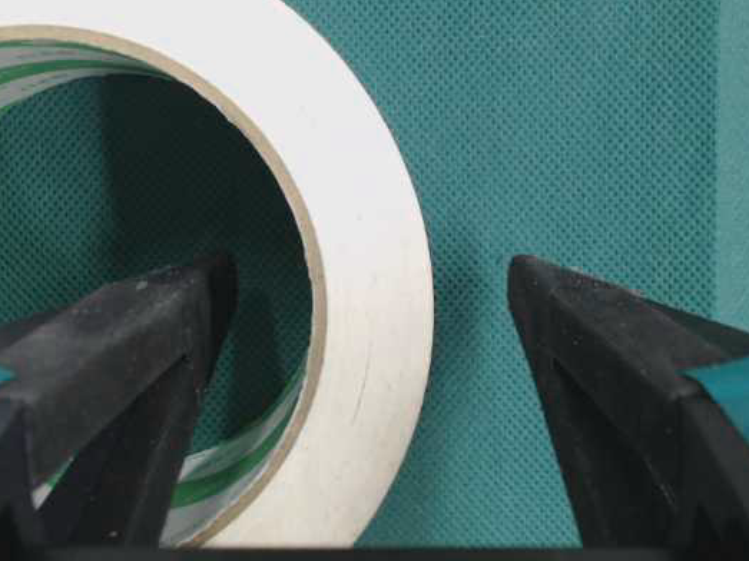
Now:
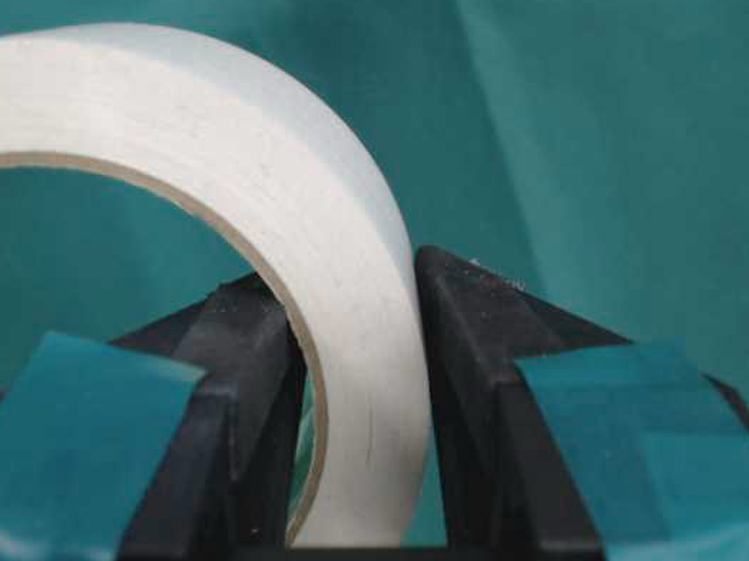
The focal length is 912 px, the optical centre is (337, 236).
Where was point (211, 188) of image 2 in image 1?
moved
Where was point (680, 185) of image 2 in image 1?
out of view
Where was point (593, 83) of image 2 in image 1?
out of view
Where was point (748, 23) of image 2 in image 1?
out of view
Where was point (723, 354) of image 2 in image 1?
out of view
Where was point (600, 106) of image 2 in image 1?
out of view
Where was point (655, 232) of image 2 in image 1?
out of view
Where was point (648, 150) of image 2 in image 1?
out of view
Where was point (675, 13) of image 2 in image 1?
out of view
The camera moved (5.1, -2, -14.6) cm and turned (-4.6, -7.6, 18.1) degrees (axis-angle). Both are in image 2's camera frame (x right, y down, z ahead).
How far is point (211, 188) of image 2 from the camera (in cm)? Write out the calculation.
Match in image 1: it moved, so can't triangulate
Depth ≈ 11.6 cm
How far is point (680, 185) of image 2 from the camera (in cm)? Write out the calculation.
Match in image 1: out of view, so can't triangulate
Depth ≈ 32.0 cm
